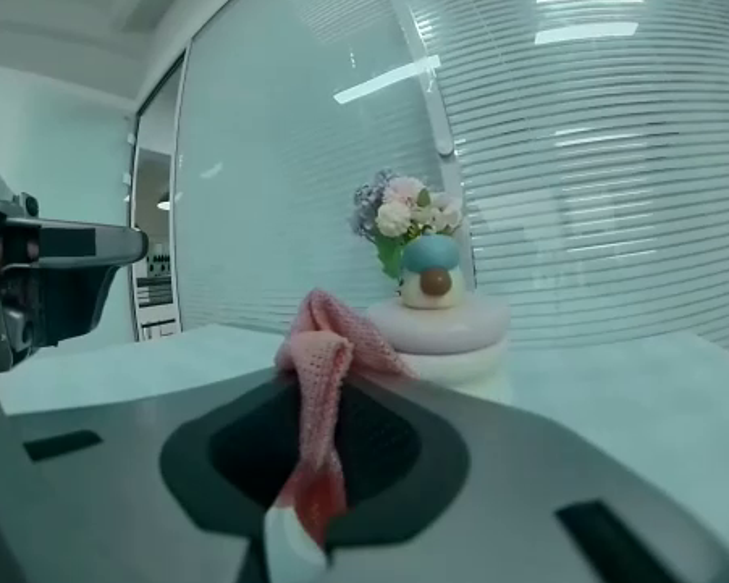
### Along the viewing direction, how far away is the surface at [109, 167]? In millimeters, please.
1002

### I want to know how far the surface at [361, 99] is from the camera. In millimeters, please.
459

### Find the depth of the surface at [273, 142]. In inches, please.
22.7

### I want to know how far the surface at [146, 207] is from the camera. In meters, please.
1.362

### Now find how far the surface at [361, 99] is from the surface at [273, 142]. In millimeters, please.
284

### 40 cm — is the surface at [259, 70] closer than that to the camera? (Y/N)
N

